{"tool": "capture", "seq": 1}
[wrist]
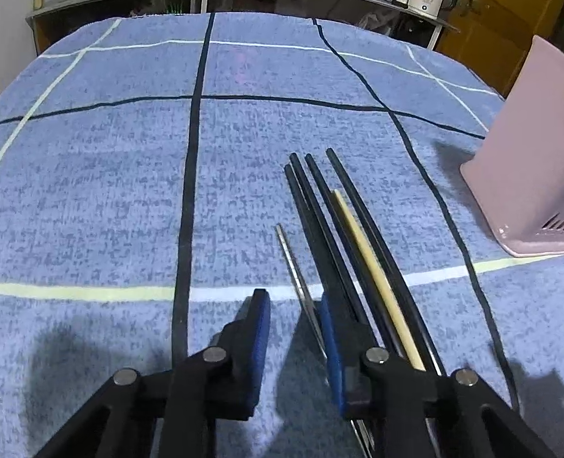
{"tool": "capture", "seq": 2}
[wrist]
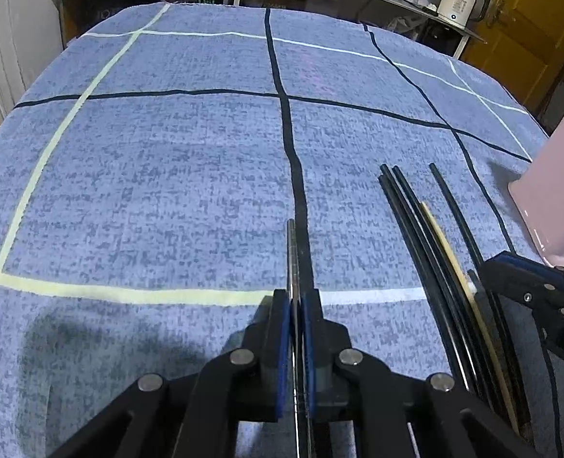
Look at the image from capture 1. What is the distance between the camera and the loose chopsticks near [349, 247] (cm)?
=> 15.0cm.
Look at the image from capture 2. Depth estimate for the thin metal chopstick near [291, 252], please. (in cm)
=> 14.2cm.
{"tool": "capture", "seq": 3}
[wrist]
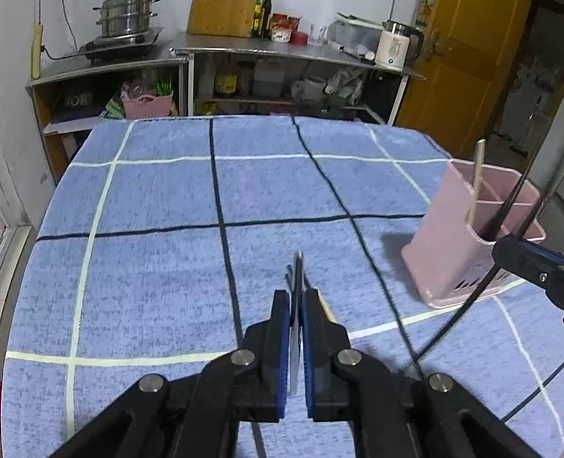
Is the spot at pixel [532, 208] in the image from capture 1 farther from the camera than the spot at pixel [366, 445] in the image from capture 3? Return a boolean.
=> True
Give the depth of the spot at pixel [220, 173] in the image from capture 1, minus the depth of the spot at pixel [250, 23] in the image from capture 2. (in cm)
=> -15.5cm.
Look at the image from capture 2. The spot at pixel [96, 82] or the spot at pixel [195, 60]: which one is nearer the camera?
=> The spot at pixel [96, 82].
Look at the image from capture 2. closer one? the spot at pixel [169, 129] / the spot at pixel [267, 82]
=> The spot at pixel [169, 129].
